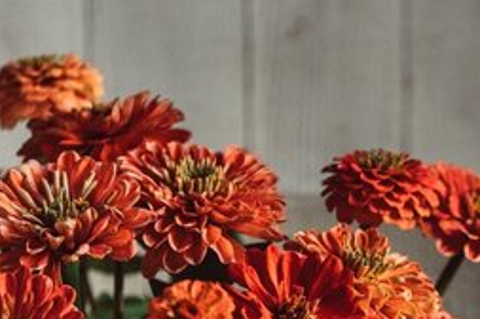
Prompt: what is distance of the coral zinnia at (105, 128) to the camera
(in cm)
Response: 94.2 centimeters

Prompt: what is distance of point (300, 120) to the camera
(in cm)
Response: 130.4 centimeters

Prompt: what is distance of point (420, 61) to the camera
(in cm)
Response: 131.6 centimeters

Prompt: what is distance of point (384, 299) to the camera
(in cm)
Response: 89.1 centimeters

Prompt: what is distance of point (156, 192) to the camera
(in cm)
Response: 88.5 centimeters

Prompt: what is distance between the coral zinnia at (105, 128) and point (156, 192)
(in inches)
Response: 2.8 inches

